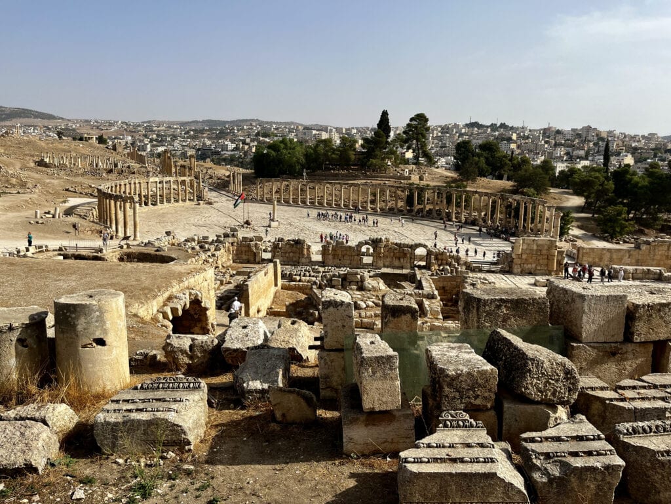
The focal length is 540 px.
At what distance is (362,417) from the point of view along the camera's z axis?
21.1ft

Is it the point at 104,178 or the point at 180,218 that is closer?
the point at 180,218

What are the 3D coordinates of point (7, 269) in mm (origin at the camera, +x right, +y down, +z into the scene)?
(-10688, 566, 17578)

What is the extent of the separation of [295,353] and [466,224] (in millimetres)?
56710

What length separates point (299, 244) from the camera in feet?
116

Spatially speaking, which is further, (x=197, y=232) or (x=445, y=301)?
(x=197, y=232)

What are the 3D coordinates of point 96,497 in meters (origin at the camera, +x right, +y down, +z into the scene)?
(-2.45, 2.51, 5.53)

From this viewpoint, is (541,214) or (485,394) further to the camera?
(541,214)

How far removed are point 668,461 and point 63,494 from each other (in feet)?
20.1

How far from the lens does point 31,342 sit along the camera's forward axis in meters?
7.93

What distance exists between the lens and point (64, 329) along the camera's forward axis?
25.5ft

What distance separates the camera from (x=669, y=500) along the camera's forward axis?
5340 millimetres

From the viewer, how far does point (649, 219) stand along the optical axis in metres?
65.0

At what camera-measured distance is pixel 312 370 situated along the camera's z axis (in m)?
9.80

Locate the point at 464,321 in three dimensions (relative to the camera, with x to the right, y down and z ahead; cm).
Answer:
(204, 111, 855)

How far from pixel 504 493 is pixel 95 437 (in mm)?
4563

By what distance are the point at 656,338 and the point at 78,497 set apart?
303 inches

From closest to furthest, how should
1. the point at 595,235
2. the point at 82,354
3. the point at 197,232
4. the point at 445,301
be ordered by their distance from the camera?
the point at 82,354
the point at 445,301
the point at 197,232
the point at 595,235

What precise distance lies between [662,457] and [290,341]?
6.27m

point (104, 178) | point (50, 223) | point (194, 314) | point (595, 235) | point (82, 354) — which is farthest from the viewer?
point (104, 178)

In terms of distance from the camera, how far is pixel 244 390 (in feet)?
26.2

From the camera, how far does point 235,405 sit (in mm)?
7957

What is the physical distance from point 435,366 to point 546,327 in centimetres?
238
